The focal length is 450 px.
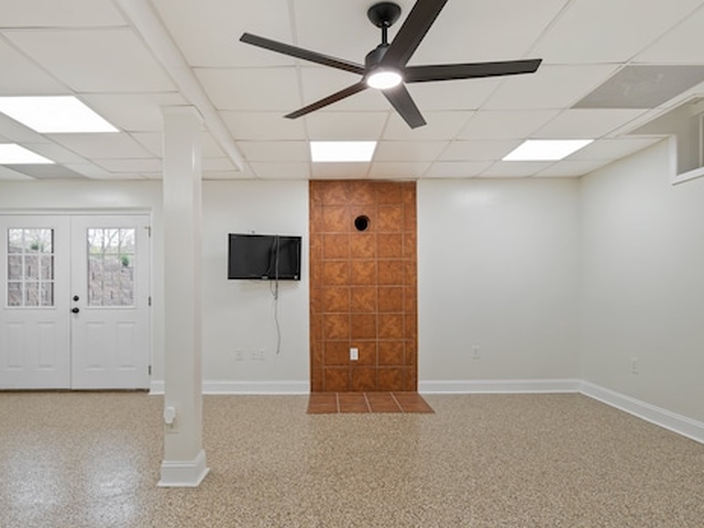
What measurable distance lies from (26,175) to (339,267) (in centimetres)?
359

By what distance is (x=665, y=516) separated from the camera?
7.83 ft

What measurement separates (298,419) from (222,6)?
3284 millimetres

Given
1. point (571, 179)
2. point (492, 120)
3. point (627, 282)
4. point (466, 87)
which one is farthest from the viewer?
point (571, 179)

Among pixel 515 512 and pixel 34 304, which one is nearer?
pixel 515 512

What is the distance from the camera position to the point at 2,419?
12.8 ft

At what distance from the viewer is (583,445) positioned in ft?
11.4

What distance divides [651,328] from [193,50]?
4.37m

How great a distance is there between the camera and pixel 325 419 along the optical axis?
13.4 ft

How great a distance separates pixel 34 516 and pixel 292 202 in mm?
3782

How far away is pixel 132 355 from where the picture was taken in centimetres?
503

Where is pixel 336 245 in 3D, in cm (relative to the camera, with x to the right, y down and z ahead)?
(-20, -21, 527)

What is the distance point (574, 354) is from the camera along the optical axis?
17.5ft

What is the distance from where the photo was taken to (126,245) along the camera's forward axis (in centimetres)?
515

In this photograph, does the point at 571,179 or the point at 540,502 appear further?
the point at 571,179

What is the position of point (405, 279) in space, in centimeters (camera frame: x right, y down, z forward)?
(61, 19, 530)

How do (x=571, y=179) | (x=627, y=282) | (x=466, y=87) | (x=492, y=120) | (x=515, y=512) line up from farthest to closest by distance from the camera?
(x=571, y=179) > (x=627, y=282) > (x=492, y=120) > (x=466, y=87) > (x=515, y=512)

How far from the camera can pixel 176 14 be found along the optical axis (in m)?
2.16

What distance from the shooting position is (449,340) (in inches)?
208

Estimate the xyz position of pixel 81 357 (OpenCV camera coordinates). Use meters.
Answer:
(-3.15, 1.08, 4.99)

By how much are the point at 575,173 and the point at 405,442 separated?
11.9ft

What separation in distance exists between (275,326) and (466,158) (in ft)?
8.97

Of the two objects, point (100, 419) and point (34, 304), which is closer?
point (100, 419)
